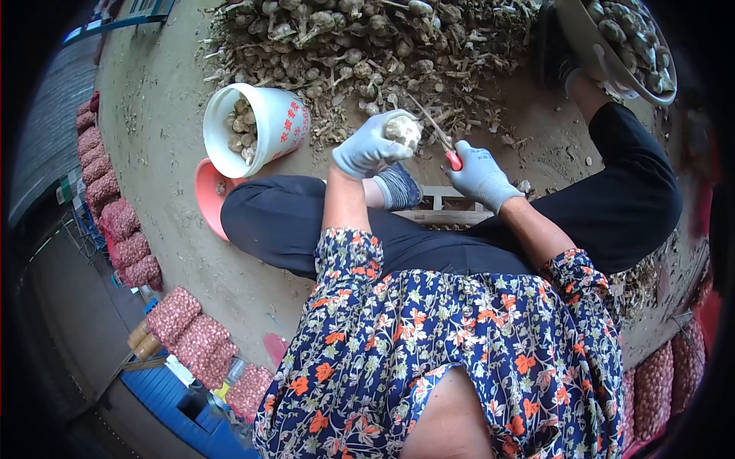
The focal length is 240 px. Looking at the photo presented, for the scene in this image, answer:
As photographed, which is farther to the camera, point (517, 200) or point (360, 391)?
point (517, 200)

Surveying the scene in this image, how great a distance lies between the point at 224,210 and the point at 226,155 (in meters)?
0.317

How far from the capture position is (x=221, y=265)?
1.283 metres

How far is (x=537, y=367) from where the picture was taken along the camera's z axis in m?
0.150

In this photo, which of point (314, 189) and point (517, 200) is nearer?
point (517, 200)

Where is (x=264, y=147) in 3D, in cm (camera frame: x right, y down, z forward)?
(-24.2, -21.2, 48.5)

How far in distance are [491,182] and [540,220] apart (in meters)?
0.090

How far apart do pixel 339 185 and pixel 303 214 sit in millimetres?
84

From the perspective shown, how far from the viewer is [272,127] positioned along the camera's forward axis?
478mm

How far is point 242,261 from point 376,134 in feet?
3.725

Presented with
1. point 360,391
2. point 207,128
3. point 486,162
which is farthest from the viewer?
point 207,128

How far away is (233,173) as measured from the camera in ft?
1.805

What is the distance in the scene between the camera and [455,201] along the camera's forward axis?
2.031 ft

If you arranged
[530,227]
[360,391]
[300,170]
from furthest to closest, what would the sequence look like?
[300,170] → [530,227] → [360,391]

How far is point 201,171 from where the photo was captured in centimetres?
80.9

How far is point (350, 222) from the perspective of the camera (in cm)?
35.0

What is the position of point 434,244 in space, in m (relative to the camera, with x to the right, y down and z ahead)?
(0.101, 0.011, 0.353)

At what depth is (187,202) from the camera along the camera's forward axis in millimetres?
1125

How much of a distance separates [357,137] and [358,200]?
0.096 metres

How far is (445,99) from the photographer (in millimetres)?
484

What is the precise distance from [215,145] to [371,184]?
48.4 centimetres

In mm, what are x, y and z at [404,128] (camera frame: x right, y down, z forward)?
(50, -150, 298)

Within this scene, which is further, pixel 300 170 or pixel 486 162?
pixel 300 170
